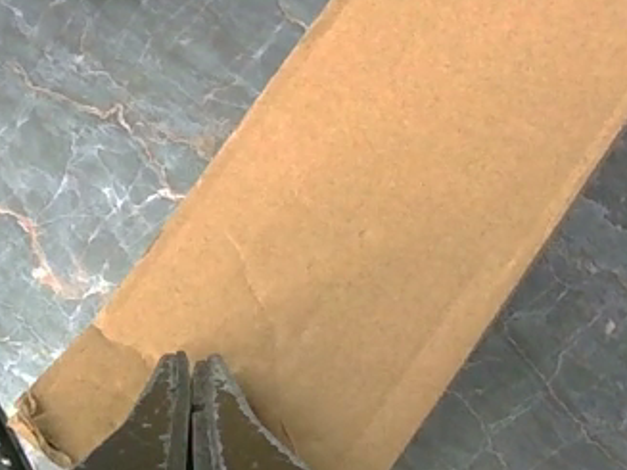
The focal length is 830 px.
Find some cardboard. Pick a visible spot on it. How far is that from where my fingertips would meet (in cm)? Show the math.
Where the fingertips would meet: pixel (192, 370), depth ≈ 15.0 cm
Cardboard: pixel (355, 235), depth ≈ 15.6 cm
Forward = object depth − fingertip depth = 15.6 − 15.0 = 0.6 cm
Right of the fingertips ≈ 3.1 cm
Down from the fingertips ≈ -2.5 cm
Straight-line distance = √(forward² + right² + down²) = √(0.6² + 3.1² + (-2.5)²) = 4.0 cm
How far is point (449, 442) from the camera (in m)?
0.318
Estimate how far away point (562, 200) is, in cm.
15.4
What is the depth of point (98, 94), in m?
0.384
